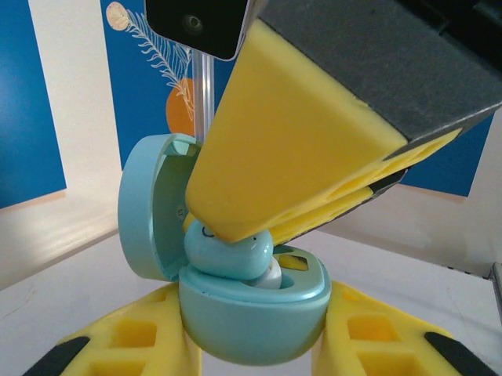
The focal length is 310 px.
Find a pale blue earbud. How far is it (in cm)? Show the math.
Pixel: (227, 252)
Edges: (185, 245), (271, 258)
Size in pixels = sqrt((271 - 185)^2 + (258 - 245)^2) = 87 px
Physical size ≈ 2.0 cm
Distance from the camera = focal length * physical size / size in pixels = 310 * 2.0 / 87 = 7.1 cm
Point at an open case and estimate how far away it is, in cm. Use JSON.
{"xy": [251, 313], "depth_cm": 6.2}
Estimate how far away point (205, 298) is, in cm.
6.5
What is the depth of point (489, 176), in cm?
58.2
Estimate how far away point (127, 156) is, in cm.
68.8
